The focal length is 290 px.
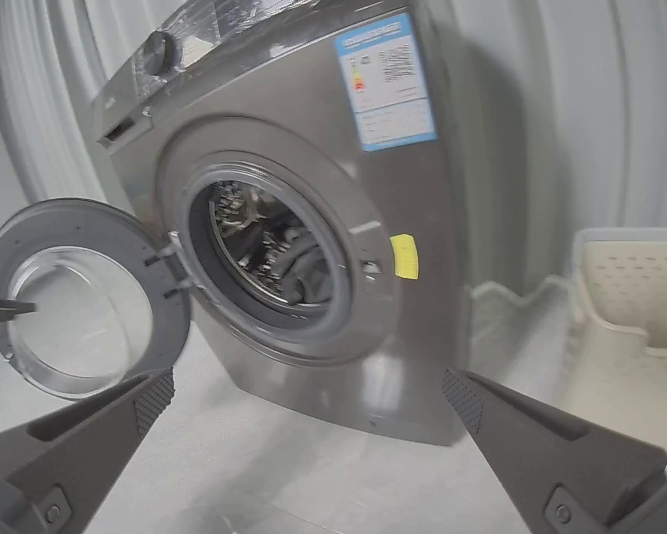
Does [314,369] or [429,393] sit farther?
[314,369]

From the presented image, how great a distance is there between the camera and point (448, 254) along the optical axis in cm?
29.4

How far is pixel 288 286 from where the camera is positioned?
561 mm

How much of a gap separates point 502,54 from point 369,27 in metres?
0.549

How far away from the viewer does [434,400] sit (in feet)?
1.462

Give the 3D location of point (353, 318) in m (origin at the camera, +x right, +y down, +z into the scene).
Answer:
(0.029, 0.074, 0.419)

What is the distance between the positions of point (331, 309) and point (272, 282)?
0.234 meters

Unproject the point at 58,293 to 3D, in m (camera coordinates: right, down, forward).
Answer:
(-0.510, 0.069, 0.405)

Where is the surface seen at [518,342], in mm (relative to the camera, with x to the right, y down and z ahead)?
(487, 208, 701)

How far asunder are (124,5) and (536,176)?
4.958 feet

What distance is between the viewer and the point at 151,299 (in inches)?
19.70

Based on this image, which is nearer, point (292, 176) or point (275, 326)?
point (292, 176)

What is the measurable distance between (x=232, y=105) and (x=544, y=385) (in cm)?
80.7

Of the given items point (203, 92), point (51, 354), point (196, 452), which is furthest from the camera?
point (196, 452)

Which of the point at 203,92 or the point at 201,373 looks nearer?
the point at 203,92

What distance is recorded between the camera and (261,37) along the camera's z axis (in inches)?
8.77

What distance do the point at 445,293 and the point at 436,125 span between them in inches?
7.14

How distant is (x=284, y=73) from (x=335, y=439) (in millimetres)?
704

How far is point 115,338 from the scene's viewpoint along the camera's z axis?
493mm

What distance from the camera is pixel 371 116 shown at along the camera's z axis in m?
0.240

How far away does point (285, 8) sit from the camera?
0.193m

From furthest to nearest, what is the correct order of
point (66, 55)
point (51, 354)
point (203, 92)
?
point (66, 55), point (51, 354), point (203, 92)

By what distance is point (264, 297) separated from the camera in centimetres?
58.5
